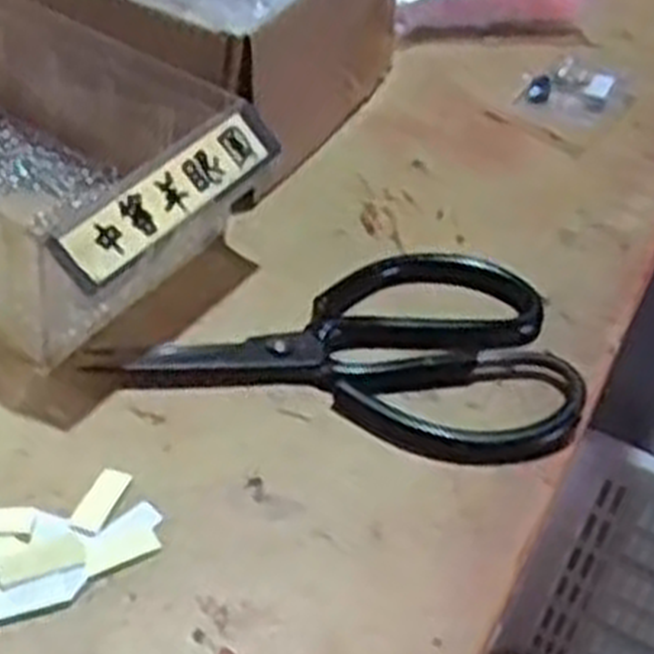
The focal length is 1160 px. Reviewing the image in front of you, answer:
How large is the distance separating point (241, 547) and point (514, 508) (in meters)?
0.097

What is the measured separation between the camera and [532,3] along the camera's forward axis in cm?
67.9

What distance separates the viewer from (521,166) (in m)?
0.587

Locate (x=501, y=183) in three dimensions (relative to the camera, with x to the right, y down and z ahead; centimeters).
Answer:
(8.5, -7.0, 57.0)

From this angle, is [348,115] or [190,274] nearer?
[190,274]

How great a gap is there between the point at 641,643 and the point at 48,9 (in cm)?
89.9

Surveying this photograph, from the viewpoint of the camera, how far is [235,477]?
1.352 ft

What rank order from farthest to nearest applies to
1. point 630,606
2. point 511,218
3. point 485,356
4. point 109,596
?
point 630,606, point 511,218, point 485,356, point 109,596

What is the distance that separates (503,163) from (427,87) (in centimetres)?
7.6

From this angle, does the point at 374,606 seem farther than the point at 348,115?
No

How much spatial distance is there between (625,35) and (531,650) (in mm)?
727

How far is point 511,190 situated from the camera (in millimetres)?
568

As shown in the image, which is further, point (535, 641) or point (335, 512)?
point (535, 641)

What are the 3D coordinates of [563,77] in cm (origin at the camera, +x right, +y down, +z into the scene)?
(12.8, -13.6, 63.3)

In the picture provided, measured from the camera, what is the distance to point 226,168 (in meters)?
0.449

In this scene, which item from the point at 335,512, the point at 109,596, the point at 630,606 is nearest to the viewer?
the point at 109,596

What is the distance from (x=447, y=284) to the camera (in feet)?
1.645

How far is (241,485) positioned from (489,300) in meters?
0.148

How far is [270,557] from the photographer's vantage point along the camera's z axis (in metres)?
0.388

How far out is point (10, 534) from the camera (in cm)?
37.5

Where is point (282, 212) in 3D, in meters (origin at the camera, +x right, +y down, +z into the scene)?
(-0.020, -0.052, 0.523)

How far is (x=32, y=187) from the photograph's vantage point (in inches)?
20.01

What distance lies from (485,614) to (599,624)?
2.760 feet
